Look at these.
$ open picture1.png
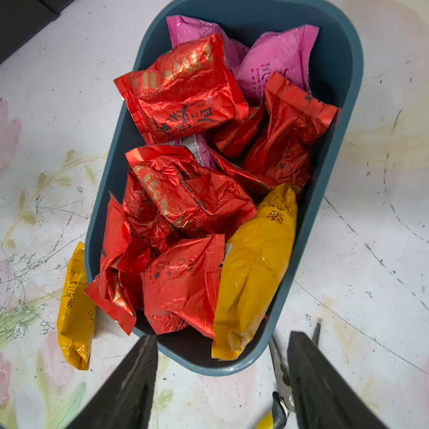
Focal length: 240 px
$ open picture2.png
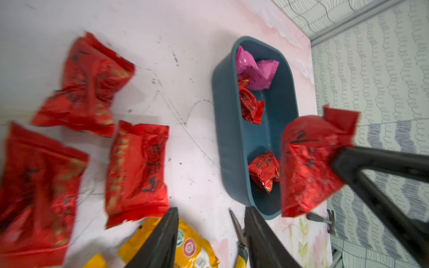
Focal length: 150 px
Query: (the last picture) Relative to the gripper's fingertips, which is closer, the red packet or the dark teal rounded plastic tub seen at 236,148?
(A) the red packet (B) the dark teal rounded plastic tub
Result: A
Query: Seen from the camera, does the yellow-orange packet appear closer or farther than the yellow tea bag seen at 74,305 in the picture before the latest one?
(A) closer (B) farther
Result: A
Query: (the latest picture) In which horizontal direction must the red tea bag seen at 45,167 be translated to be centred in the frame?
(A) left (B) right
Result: B
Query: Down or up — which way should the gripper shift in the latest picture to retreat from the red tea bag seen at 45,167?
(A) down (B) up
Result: A
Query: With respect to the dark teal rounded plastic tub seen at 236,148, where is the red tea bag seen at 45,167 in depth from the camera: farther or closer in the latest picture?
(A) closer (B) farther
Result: A
